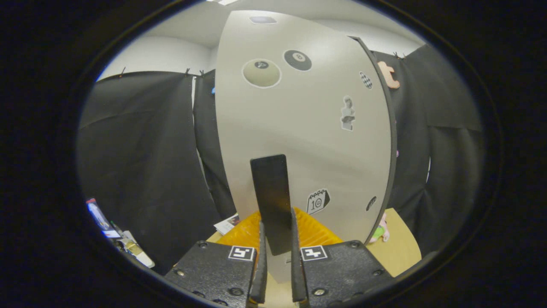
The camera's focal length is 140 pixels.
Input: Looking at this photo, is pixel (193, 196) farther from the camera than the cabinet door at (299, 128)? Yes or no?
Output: yes
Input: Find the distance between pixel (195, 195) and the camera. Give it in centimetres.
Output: The depth is 104.8 centimetres.
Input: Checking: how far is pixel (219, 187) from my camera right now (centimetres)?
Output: Depth: 115.6 centimetres.
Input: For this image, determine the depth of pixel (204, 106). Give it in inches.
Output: 42.5 inches, roughly.
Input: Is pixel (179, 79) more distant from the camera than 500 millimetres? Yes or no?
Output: yes
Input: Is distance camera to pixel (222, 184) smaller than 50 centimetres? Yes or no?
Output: no
